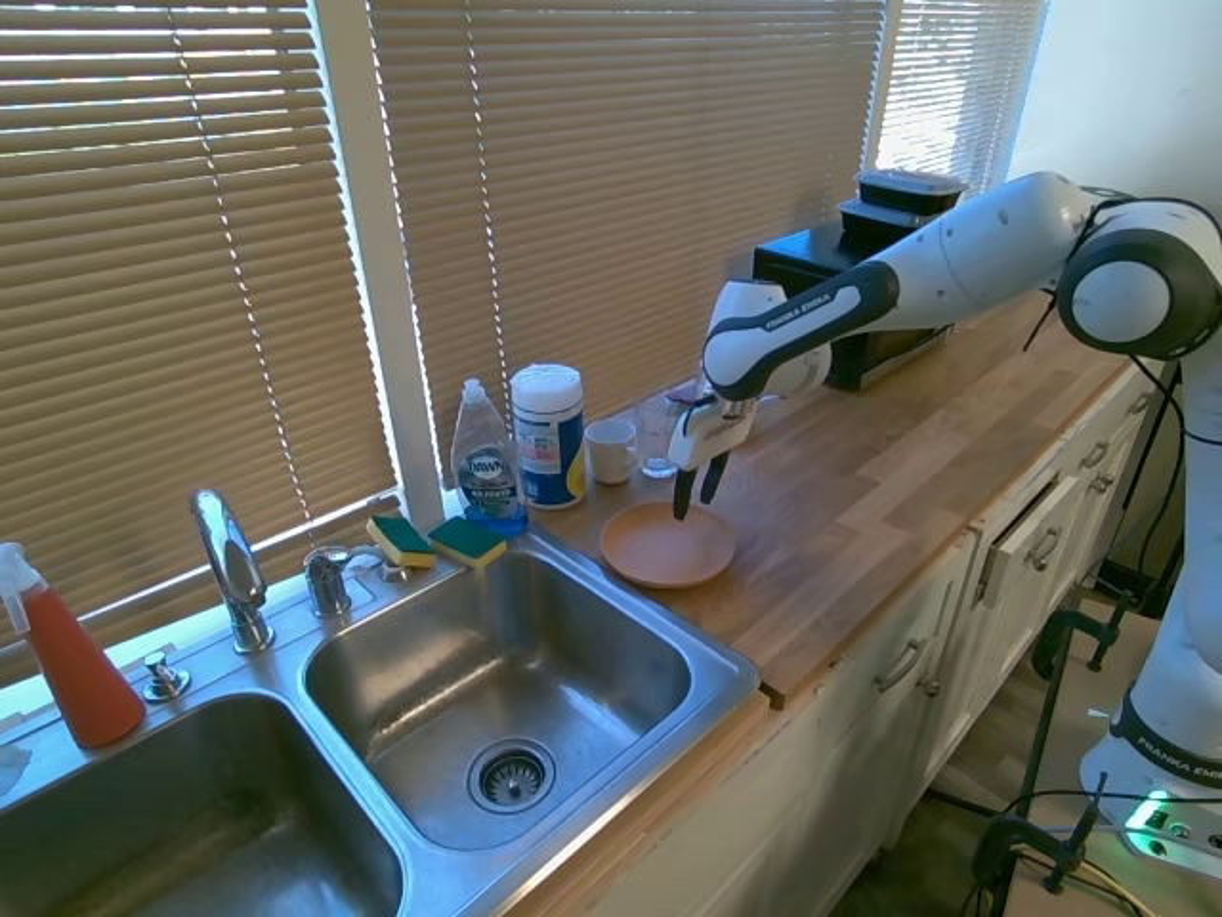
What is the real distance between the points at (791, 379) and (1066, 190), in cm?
34.2
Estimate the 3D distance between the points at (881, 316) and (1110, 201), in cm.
23.5
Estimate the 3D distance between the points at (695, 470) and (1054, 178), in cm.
54.7
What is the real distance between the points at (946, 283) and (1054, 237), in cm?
10.1
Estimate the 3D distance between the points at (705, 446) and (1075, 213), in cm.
50.7
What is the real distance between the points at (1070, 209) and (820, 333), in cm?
25.0
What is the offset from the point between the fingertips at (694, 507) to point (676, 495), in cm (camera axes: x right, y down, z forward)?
-3.0, -2.0, -5.2
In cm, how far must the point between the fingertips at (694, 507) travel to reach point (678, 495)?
6.4
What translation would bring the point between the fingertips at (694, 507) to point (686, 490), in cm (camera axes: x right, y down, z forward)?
-1.8, -2.9, -6.7
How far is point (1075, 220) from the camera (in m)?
0.70
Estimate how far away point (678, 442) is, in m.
1.03
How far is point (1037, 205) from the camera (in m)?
0.70
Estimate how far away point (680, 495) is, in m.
1.10
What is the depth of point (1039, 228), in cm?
69.9
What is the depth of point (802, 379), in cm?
95.5
